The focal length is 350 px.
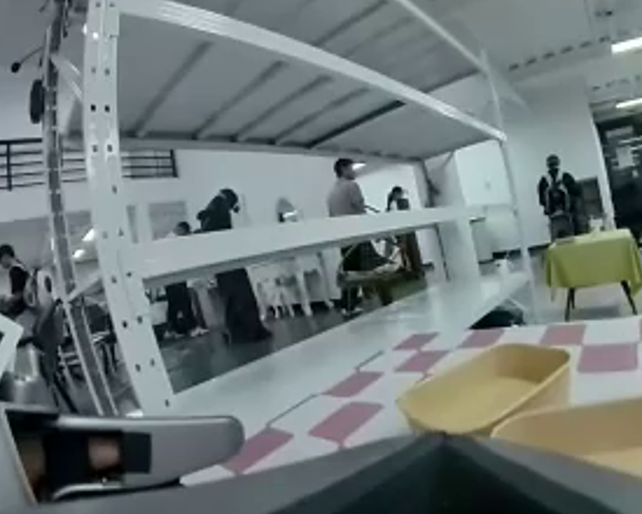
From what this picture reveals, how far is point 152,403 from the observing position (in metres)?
0.49

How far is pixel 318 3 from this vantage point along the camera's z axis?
3.851 feet

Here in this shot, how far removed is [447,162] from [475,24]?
73.84 inches

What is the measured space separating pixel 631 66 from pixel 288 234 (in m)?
5.28

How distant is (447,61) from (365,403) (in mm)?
1847

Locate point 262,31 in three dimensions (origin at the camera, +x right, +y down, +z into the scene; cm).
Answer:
(-15.0, -47.3, 71.9)

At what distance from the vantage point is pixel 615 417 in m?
0.17

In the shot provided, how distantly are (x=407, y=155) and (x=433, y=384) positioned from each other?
1.84 meters

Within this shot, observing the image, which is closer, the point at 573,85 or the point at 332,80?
the point at 332,80

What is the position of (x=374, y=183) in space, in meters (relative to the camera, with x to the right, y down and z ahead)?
(0.730, -1.058, 5.018)

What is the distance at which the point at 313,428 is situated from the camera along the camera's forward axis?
411mm

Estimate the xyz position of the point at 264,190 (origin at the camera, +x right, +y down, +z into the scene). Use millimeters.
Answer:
(-711, -821, 4581)

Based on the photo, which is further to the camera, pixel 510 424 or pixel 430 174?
pixel 430 174

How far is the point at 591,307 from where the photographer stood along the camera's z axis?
2232mm

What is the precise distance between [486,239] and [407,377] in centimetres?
463.3

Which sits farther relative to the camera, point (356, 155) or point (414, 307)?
point (356, 155)

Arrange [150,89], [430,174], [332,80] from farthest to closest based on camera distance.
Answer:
[430,174] > [332,80] > [150,89]

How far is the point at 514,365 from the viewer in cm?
34.4

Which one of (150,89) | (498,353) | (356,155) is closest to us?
(498,353)

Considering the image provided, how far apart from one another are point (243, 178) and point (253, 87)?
3.93 metres

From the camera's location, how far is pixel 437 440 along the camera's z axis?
9.3cm

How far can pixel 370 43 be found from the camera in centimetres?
147.1

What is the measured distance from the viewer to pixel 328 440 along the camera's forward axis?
371 mm
